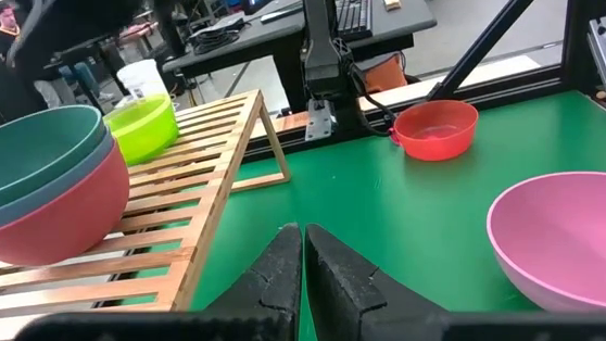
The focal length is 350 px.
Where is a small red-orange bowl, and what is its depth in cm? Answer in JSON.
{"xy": [434, 125], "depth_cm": 58.9}
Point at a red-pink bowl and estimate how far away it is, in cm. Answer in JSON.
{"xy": [55, 232], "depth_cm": 27.1}
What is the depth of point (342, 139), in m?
0.660
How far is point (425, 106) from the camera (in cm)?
58.5
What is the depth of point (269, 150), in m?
0.700
